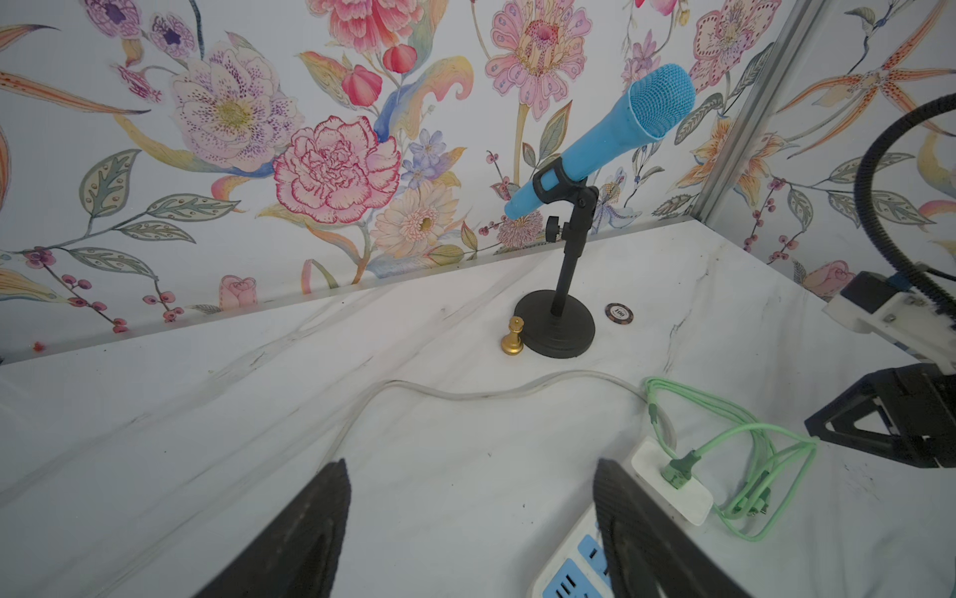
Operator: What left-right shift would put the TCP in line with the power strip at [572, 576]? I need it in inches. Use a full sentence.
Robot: Taken left-right from the claw, the power strip at [572, 576] is located 2.9 in to the right.
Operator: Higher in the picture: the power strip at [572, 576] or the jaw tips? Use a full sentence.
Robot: In the picture, the jaw tips appear higher than the power strip at [572, 576].
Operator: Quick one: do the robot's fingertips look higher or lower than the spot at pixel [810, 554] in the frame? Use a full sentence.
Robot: In the frame, the robot's fingertips appear higher than the spot at pixel [810, 554].
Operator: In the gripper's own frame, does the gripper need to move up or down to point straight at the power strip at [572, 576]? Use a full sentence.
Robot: In the gripper frame, the vertical direction toward the power strip at [572, 576] is down.
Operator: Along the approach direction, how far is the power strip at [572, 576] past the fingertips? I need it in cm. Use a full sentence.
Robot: In the gripper's forward direction, the gap from the tips to the power strip at [572, 576] measures 7.0 cm.
